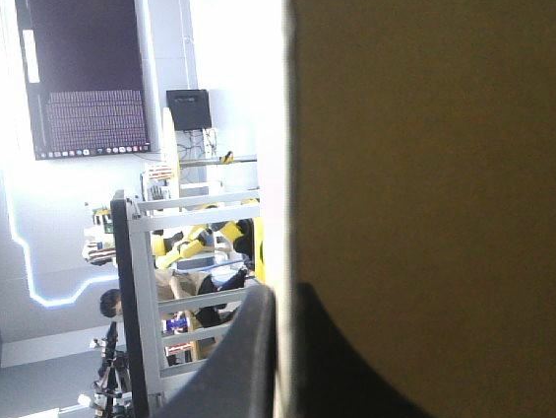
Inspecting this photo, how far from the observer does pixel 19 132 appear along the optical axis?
17.925 ft

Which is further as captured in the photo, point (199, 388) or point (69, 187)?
point (69, 187)

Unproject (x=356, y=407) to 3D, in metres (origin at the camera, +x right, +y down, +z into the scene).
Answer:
(0.011, 0.028, 0.069)

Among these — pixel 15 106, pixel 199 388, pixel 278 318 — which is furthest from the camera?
pixel 15 106

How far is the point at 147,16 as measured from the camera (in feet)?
18.859

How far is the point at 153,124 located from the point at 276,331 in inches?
239.82

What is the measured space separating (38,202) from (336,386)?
20.340 feet

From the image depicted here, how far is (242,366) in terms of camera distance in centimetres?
8.2

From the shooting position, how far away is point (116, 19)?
18.510ft

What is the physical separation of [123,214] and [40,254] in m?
4.023

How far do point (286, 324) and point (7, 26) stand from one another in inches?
248.01

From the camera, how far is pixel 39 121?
5534 mm

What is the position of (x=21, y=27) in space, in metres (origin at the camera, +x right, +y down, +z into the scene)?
(-2.817, -1.998, 5.331)

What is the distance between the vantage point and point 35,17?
5.391 metres

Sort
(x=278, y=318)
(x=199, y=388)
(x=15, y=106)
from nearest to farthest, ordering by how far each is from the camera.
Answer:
1. (x=199, y=388)
2. (x=278, y=318)
3. (x=15, y=106)

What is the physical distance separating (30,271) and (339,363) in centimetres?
635.4

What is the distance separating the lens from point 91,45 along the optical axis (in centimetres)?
559.2

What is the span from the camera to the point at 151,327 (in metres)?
2.437

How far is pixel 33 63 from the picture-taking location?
213.27 inches

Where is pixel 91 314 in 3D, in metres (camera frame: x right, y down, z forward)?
(-2.276, 1.287, 6.013)

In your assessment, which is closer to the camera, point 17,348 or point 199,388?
point 199,388

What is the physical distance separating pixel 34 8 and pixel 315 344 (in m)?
6.354
